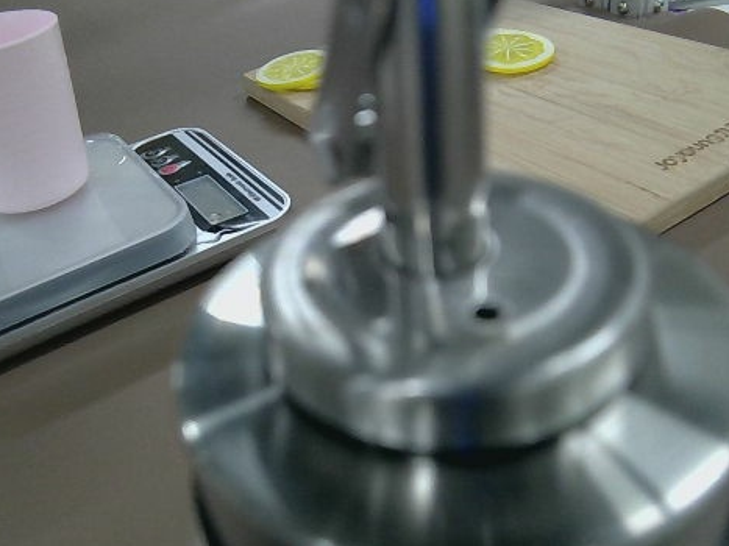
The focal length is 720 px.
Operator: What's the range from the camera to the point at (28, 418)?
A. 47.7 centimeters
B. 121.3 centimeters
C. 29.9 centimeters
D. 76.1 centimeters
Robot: C.
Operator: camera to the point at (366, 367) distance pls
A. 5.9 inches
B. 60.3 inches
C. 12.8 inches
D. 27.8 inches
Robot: A.
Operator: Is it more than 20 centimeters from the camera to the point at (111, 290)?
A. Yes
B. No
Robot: A.
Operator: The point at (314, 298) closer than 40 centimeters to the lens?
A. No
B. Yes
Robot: B.
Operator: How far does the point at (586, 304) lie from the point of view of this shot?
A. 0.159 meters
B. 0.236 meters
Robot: A.
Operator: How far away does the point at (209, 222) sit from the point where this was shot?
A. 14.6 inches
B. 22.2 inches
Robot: A.
